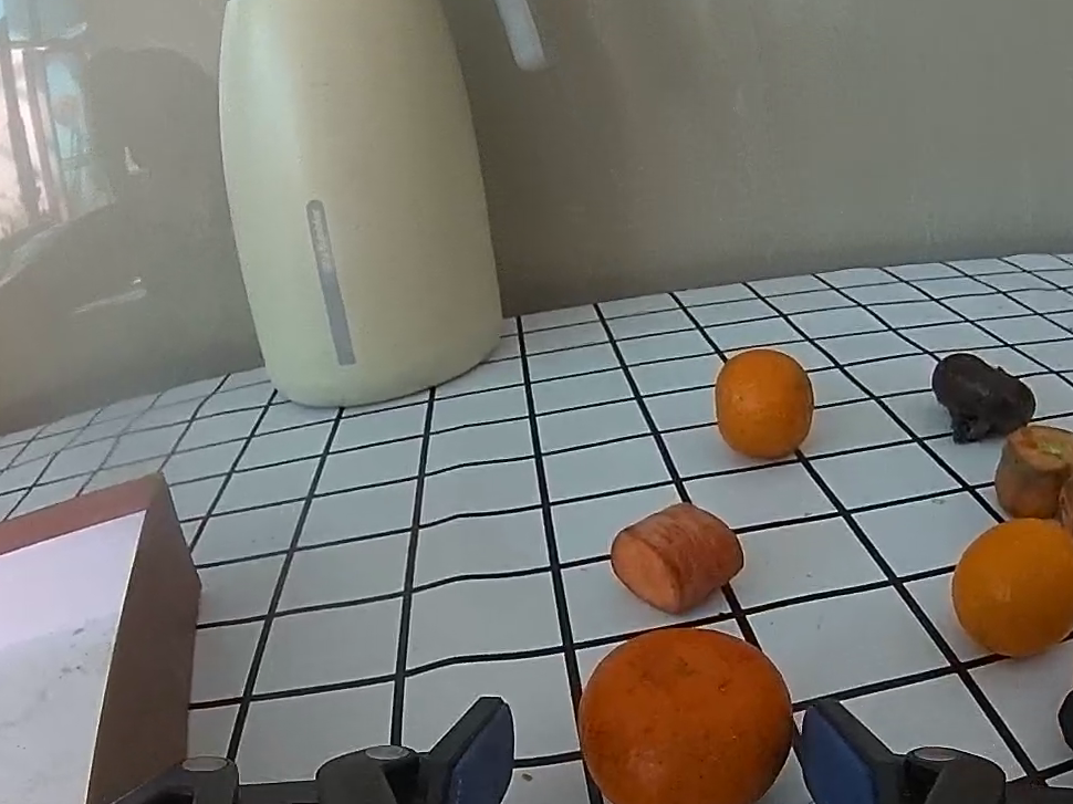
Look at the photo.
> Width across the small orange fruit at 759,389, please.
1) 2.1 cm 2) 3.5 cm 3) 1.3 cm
2
